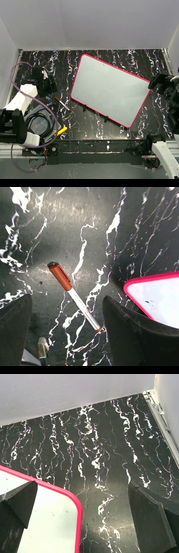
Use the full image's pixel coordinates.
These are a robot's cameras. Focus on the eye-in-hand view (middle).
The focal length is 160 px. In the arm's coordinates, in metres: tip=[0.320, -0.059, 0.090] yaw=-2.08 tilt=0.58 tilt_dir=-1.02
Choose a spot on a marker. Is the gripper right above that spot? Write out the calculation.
Marker: at (74, 296)
Going straight down, the gripper lands at: (50, 272)
Offset right in the picture ≈ 0.034 m
Offset up in the picture ≈ -0.040 m
Picture right, in the arm's axes = (cos(yaw), sin(yaw)) = (cos(-2.08), sin(-2.08)) = (-0.487, -0.873)
Picture up, in the arm's axes = (-sin(yaw), cos(yaw)) = (0.873, -0.487)
Move = offset right × picture right + offset up × picture up = 0.034 × (-0.487, -0.873) + (-0.040) × (0.873, -0.487) = (-0.051, -0.010) m
New position = tip + move = (0.320, -0.059) + (-0.051, -0.010) = (0.269, -0.069) m
Distance to move = √((-0.051)² + (-0.010)²) = 0.052 m
Lined up (within 0.02 m)? 0.052 ≥ 0.02, so no
